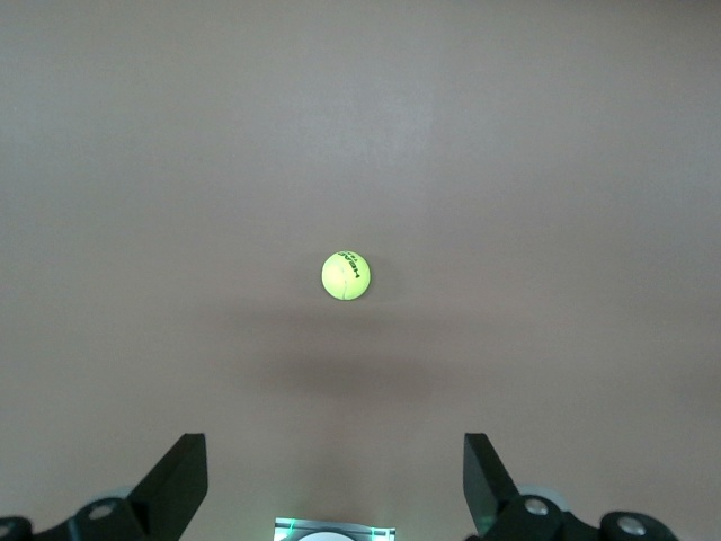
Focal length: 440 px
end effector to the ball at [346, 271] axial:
41.6 centimeters
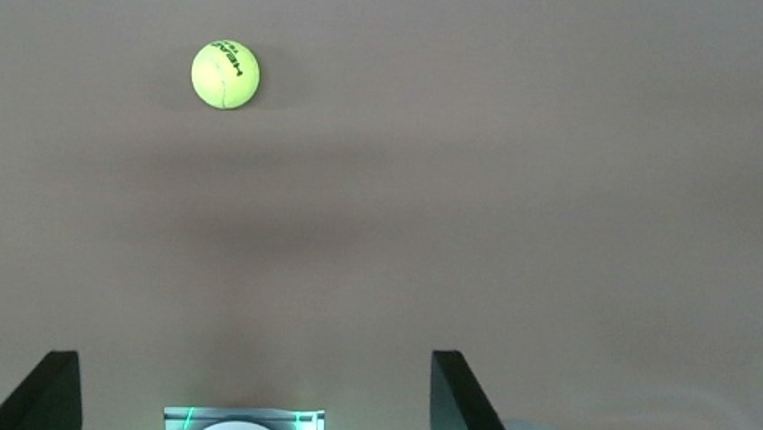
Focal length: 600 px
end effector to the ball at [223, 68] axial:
40.7 centimeters
